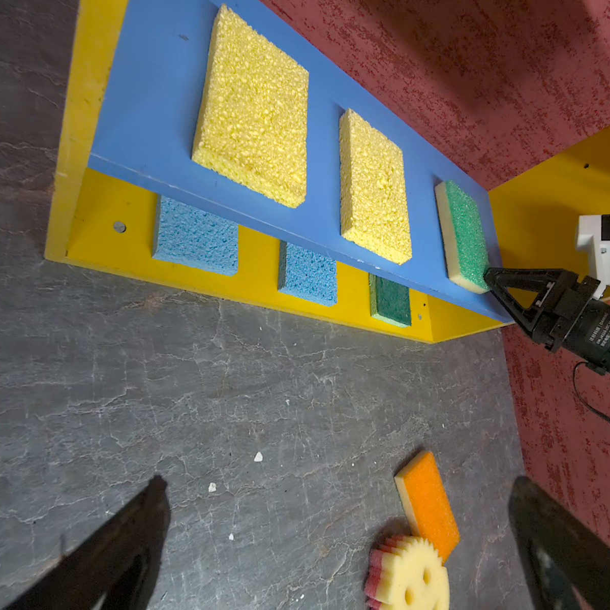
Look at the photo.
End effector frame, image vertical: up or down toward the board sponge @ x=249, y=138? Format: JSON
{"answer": "up"}
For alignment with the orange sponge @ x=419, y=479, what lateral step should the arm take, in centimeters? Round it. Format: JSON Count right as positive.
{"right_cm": 11}
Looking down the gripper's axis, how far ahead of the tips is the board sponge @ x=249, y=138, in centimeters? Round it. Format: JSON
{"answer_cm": 18}
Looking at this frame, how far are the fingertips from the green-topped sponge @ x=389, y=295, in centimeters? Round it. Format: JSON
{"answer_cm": 41}
